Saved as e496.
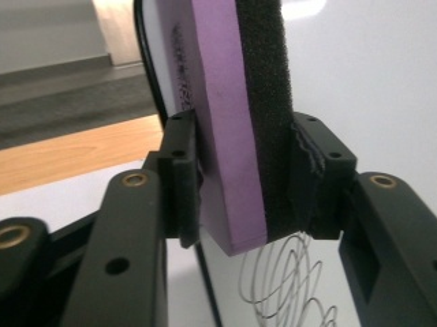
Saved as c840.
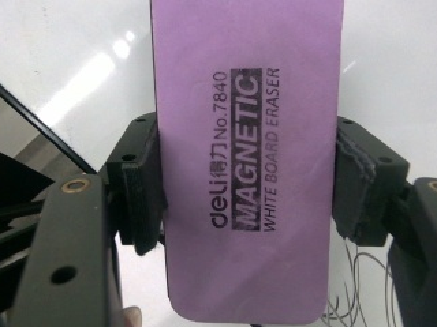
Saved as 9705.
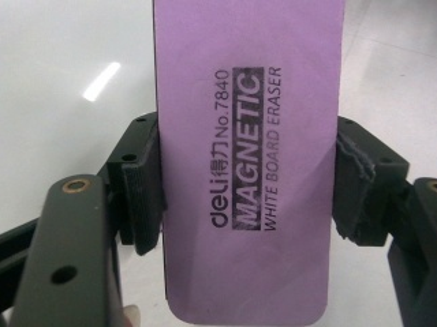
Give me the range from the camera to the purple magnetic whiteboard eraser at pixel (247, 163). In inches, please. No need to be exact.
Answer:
4 in.
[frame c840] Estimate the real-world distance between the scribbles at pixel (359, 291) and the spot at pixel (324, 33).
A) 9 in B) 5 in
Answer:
B
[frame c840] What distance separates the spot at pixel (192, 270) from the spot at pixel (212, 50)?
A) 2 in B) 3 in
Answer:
B
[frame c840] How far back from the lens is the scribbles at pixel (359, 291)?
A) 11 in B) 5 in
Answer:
B
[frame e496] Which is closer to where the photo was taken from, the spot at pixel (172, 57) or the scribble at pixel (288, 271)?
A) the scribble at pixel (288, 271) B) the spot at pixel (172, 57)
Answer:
B
